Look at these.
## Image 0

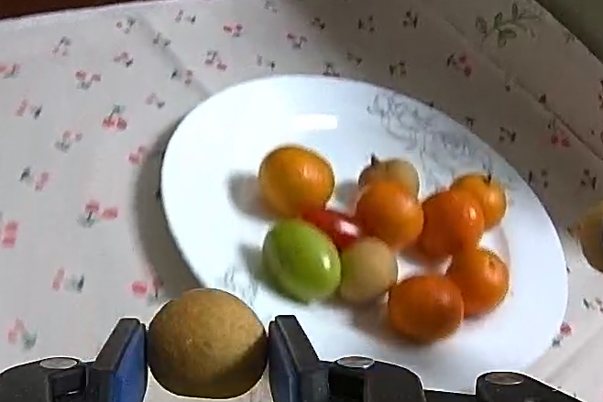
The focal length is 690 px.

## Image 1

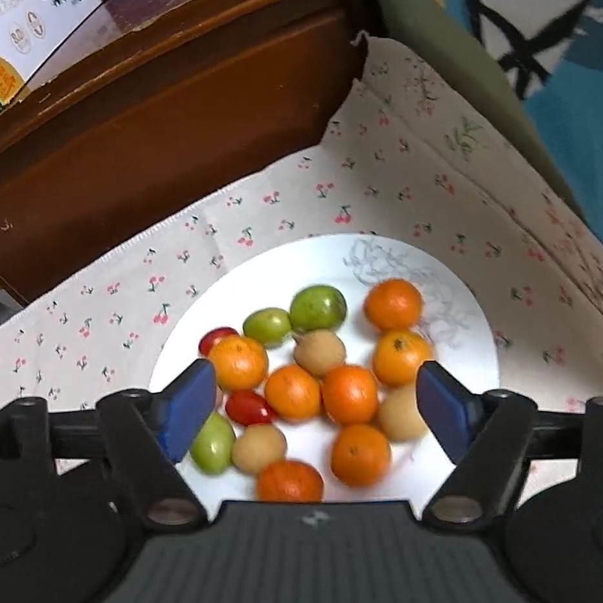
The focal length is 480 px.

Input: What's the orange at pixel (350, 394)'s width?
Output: About 2.8cm across.
